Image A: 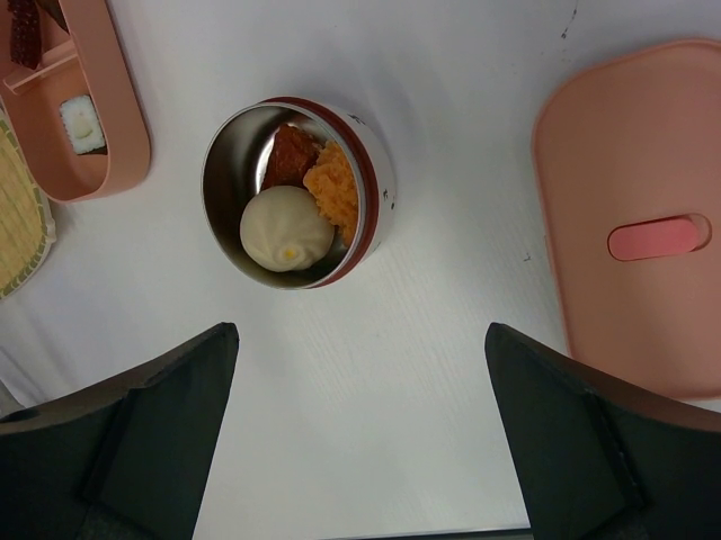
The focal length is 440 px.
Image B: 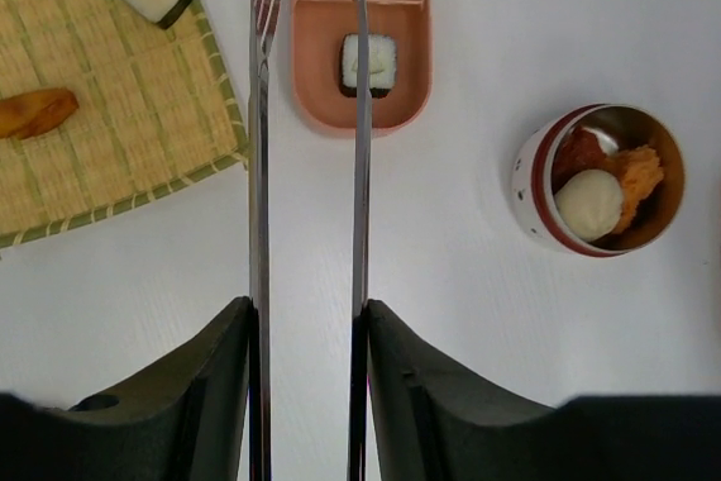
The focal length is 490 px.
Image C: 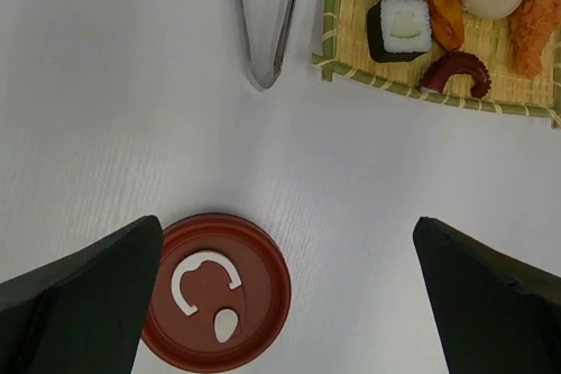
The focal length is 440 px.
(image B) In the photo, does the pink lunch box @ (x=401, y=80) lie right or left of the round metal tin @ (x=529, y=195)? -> left
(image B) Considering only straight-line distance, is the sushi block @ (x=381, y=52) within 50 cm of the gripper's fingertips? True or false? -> true
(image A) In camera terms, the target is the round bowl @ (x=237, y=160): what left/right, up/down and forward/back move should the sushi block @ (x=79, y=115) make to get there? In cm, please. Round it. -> right 14 cm; down 5 cm; back 5 cm
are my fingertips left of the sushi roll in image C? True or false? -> true
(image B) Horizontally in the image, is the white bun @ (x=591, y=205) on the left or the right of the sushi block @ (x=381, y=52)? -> right
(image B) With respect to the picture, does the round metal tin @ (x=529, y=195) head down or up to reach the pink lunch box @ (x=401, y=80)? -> up
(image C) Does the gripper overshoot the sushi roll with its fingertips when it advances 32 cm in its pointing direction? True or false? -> true
